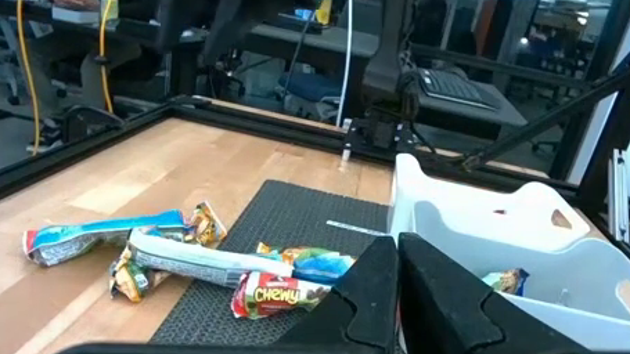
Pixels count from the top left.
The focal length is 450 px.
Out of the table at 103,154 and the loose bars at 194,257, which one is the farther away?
the table
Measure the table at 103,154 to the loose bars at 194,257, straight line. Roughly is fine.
31 centimetres
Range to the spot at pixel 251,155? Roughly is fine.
71 centimetres
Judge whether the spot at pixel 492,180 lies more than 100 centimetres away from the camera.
nope
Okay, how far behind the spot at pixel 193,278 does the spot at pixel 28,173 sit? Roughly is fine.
10 centimetres
